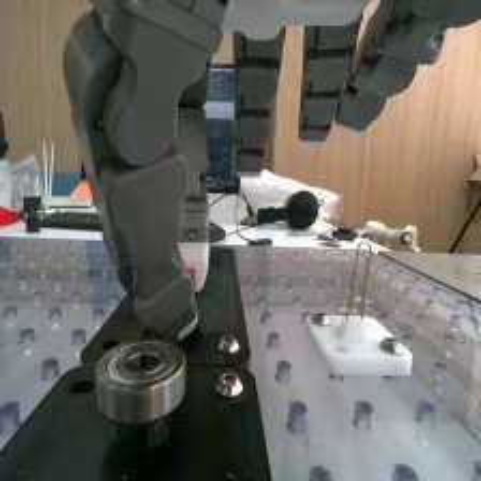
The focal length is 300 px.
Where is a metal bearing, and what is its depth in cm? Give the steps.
Location: (142, 383)
Opposite edges: (97, 383), (183, 383)
Span in the image = 183 - 97 = 86 px
Actual span ~ 2.1 cm
Distance from the camera = focal length * actual span / span in the image = 300 * 2.1 / 86 = 7.3 cm
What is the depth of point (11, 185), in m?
0.960
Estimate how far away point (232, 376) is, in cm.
10.3
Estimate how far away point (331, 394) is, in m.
0.115
